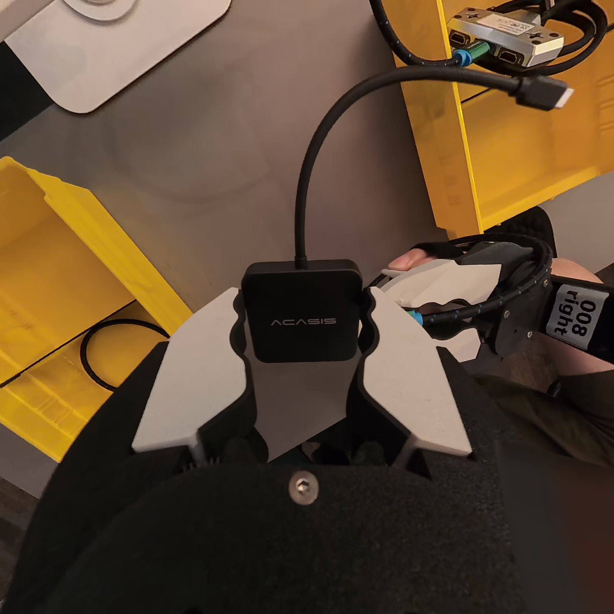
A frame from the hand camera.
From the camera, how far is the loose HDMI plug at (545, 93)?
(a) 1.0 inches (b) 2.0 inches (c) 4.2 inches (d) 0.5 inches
c
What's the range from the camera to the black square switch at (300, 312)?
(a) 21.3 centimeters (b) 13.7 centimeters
b
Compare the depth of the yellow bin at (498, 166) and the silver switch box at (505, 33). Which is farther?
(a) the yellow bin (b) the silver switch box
a
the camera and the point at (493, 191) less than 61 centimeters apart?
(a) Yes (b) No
a
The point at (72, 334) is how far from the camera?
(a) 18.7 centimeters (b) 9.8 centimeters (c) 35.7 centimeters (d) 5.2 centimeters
c
